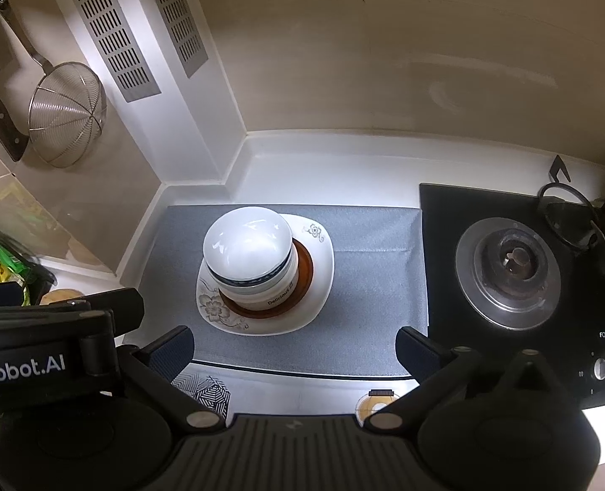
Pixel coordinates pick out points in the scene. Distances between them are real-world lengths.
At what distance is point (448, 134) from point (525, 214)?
0.707ft

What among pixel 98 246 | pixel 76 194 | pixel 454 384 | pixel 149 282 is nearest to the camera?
pixel 454 384

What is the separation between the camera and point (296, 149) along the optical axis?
2.118ft

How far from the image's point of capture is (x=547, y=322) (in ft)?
1.224

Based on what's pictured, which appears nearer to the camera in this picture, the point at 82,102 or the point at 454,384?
the point at 454,384

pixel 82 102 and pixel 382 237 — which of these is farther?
pixel 382 237

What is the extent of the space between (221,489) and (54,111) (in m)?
0.457

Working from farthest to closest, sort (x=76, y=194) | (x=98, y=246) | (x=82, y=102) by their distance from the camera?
(x=98, y=246) > (x=76, y=194) > (x=82, y=102)

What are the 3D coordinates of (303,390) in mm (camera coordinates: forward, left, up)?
(391, -3, -194)

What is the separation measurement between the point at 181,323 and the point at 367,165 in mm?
450

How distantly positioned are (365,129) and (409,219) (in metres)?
0.206

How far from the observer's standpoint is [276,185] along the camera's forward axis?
2.008 ft

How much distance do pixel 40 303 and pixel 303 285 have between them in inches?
24.62

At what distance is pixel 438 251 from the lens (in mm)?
472

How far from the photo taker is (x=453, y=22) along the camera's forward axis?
356mm

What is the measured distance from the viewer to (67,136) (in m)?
0.326

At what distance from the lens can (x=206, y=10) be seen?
15.94 inches

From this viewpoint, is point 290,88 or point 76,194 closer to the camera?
point 76,194

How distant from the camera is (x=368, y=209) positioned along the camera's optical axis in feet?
1.757

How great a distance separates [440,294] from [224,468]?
1.472 ft

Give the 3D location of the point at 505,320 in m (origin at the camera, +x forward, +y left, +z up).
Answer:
(0.388, -0.303, -0.108)

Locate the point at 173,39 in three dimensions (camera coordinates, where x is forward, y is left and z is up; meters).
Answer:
(0.366, 0.189, 0.311)

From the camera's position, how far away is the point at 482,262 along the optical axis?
43.7cm
